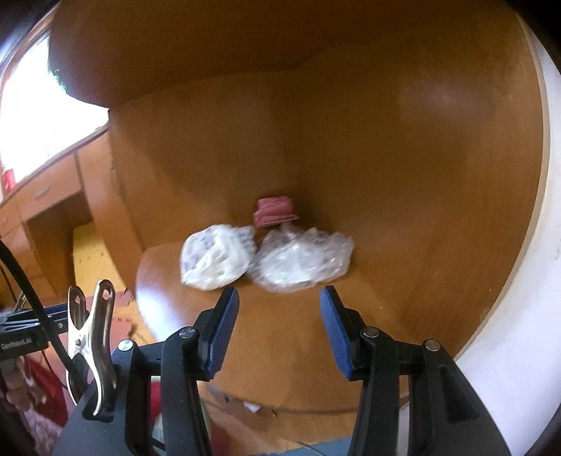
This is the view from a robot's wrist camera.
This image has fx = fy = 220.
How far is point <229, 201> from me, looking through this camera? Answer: Approx. 0.425 metres.
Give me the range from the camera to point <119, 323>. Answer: Approx. 0.724 metres.
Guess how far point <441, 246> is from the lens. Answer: Approx. 0.138 metres.
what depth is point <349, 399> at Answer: Approx. 0.139 metres.
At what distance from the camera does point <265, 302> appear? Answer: Approx. 0.267 metres.
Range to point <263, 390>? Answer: Approx. 0.161 metres.
